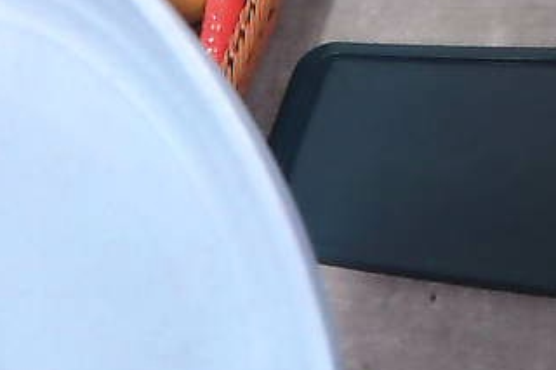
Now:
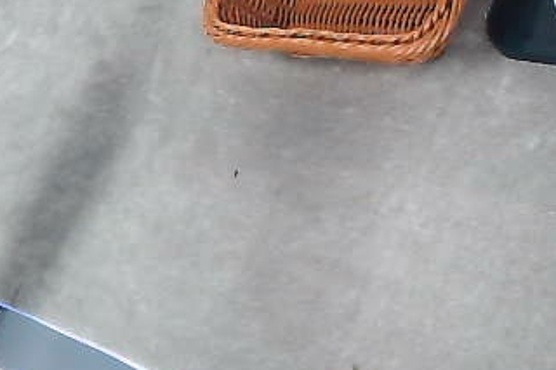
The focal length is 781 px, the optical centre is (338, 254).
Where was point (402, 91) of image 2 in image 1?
hidden
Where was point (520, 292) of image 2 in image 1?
out of view
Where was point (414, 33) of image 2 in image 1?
hidden
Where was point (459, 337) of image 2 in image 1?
out of view
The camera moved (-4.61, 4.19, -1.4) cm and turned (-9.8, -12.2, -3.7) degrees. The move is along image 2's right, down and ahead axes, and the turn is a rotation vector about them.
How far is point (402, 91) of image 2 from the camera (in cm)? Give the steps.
Match in image 1: hidden, so can't triangulate
Depth by eye ≈ 51.8 cm
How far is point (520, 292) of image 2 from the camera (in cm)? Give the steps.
Match in image 1: out of view, so can't triangulate
Depth by eye ≈ 43.6 cm
